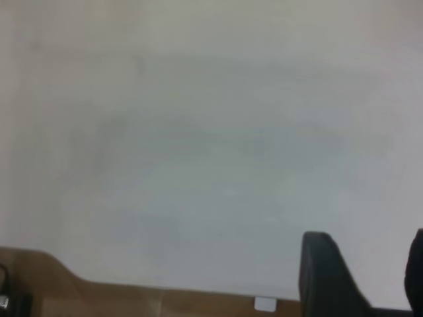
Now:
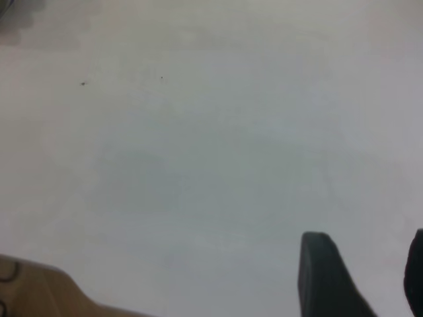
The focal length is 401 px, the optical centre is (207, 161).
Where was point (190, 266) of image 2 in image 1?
[176, 231]
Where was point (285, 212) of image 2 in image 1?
[268, 162]
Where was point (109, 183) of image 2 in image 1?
[80, 154]
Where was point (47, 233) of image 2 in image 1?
[22, 215]
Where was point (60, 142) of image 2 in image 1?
[19, 114]
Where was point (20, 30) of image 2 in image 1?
out of view
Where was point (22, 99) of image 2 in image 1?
out of view
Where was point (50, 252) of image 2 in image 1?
[29, 235]
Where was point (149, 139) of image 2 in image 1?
[116, 99]
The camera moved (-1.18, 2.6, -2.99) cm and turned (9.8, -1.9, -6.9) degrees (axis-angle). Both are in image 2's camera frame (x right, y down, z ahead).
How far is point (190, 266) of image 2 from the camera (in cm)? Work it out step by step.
In image 1: (176, 231)
Lens distortion: small
With the camera's turn undone = (176, 231) rotated by (-9.8, 1.9, 6.9) degrees = (175, 300)
Shift in y = 300 - 266 = 34 px
Pixels from centre = 300 - 161 = 139 px
Depth = (focal length * move down - pixels from centre * move ahead) / shift = (401 * 2.6 - 139 * (-2.99)) / 34 = (1042.6 - (-415.61)) / 34 = 1458.21 / 34 = 42.9 cm
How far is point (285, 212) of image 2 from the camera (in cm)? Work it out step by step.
In image 1: (268, 162)
Lens distortion: small
With the camera's turn undone = (268, 162) rotated by (-9.8, 1.9, 6.9) degrees = (278, 240)
Shift in y = 240 - 212 = 28 px
Pixels from centre = 240 - 161 = 79 px
Depth = (focal length * move down - pixels from centre * move ahead) / shift = (401 * 2.6 - 79 * (-2.99)) / 28 = (1042.6 - (-236.21)) / 28 = 1278.81 / 28 = 45.7 cm
